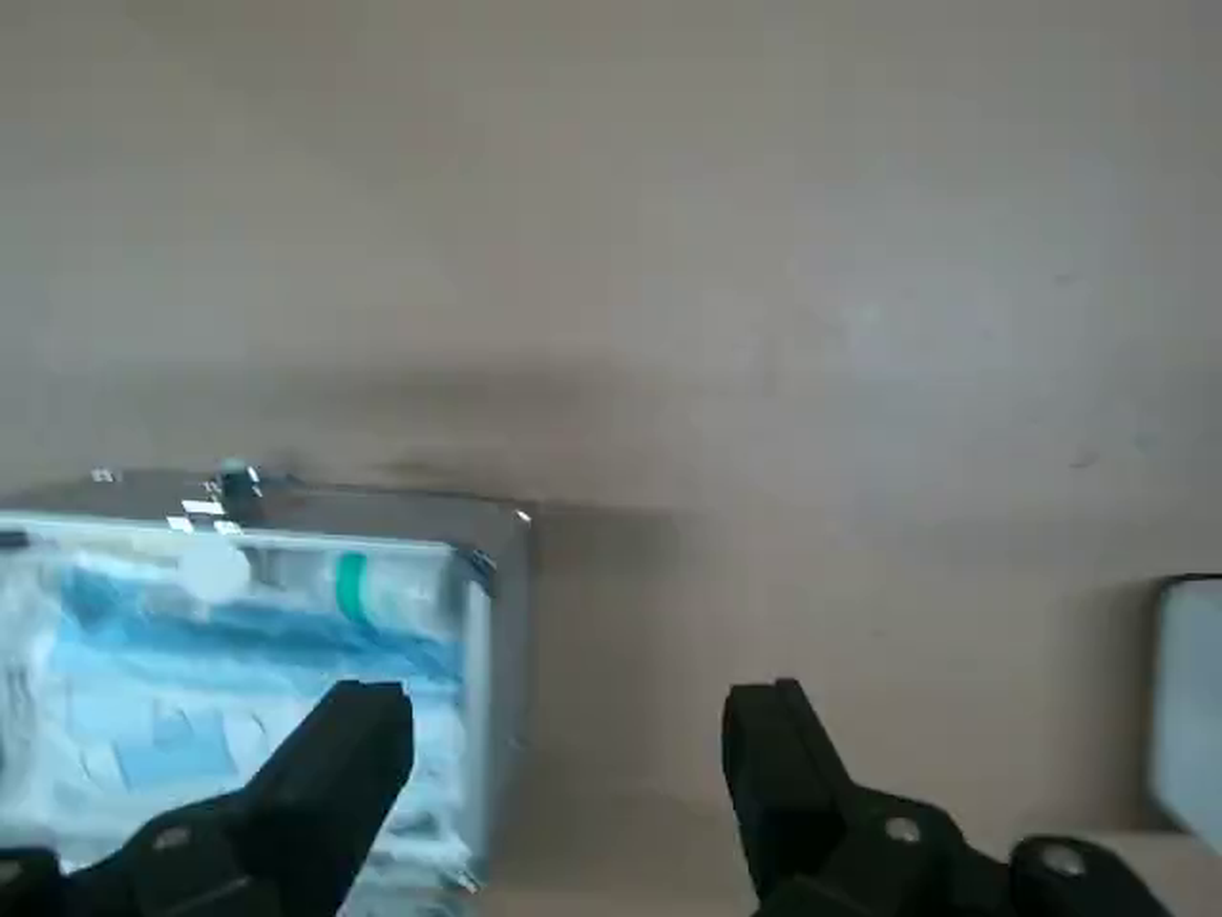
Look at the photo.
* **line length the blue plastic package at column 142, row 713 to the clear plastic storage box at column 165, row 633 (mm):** 36
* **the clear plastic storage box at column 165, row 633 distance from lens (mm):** 339
